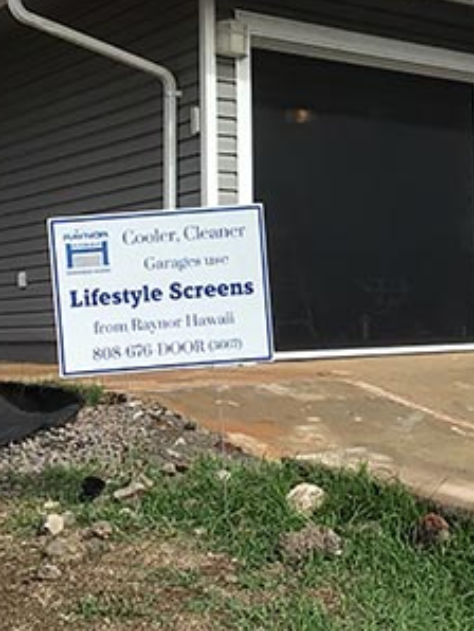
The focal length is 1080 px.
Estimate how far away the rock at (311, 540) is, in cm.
394.1
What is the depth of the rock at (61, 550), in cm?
395.4
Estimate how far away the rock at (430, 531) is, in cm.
403.9
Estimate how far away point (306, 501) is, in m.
4.355
